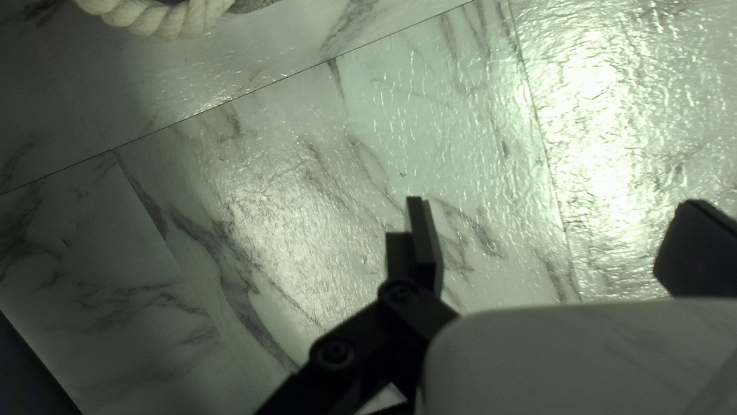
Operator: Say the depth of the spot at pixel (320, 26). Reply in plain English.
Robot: 28.5 cm.
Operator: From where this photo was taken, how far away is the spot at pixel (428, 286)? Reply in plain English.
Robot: Close to 11.0 cm.
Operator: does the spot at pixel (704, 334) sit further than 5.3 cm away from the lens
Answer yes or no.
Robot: yes
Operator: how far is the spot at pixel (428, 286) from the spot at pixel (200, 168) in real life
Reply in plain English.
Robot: Straight line: 25.5 cm.
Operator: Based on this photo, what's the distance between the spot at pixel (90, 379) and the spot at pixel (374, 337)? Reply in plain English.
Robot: I'd say 38.8 cm.
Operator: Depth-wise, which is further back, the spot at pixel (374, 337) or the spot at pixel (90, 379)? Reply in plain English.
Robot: Probably the spot at pixel (90, 379).
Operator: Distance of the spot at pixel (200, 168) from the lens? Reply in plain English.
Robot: 31.3 cm, roughly.
